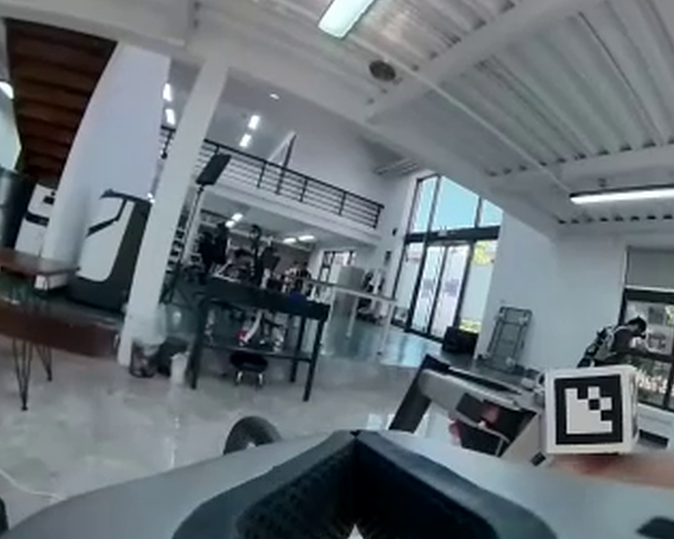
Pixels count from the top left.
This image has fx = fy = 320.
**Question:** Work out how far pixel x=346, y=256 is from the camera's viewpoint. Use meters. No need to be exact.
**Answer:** That's 5.17 m.

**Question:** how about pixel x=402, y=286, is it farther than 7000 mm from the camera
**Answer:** no

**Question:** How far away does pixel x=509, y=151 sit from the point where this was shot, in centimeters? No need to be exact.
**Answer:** About 306 cm.

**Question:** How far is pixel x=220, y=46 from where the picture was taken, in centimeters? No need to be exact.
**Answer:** It's roughly 236 cm from the lens.

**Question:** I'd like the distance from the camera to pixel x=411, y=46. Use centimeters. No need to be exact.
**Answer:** That's 208 cm.

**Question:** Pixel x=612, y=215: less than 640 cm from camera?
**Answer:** yes

